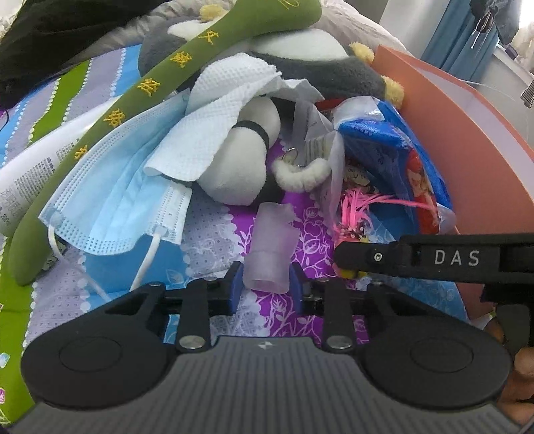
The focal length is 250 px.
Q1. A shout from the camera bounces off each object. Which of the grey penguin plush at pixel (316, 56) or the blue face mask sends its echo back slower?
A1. The grey penguin plush.

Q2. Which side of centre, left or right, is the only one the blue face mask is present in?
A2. Left.

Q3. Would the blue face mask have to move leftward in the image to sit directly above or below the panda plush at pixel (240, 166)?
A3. No.

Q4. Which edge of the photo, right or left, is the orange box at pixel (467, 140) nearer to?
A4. Right.

